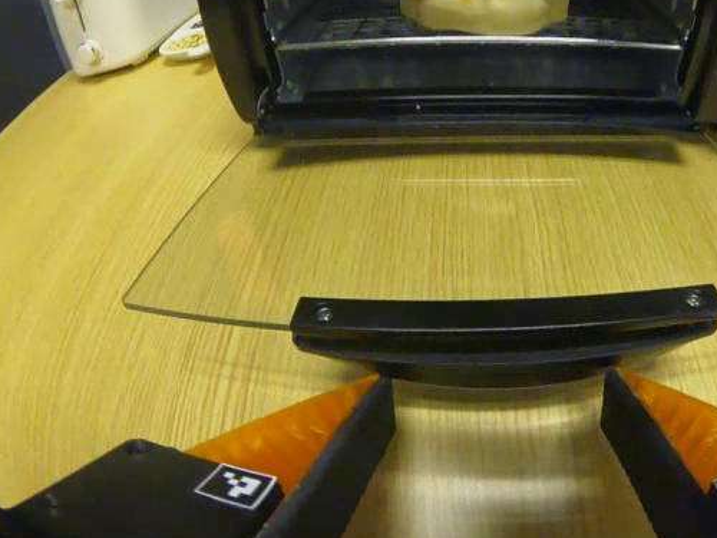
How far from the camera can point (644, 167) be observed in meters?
0.206

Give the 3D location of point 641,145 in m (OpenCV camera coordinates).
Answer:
(0.160, -0.078, 0.216)

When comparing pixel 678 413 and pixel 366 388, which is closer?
pixel 678 413

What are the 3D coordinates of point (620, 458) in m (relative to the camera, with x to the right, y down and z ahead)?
(0.073, 0.072, 0.115)

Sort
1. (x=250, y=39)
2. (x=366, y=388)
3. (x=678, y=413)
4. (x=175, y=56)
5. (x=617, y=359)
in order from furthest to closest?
(x=175, y=56)
(x=250, y=39)
(x=366, y=388)
(x=617, y=359)
(x=678, y=413)

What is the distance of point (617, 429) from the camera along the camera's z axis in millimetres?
120

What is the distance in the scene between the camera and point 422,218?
215 mm

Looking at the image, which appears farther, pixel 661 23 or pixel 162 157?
pixel 162 157

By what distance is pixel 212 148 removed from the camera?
285 millimetres

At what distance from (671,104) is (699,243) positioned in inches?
3.83

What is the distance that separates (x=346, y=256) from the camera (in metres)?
0.210

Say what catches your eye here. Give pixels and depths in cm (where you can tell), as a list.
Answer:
- oven door [481, 227]: 20.5 cm
- table [73, 205]
- dark handle [505, 323]: 11.7 cm

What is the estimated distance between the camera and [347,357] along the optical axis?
136 millimetres

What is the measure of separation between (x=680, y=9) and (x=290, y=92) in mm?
229

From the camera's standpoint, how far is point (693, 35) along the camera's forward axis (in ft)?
0.525

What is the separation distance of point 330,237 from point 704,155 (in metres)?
0.218

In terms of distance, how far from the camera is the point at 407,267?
20.0 centimetres

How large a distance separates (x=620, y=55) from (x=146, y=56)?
0.459 m
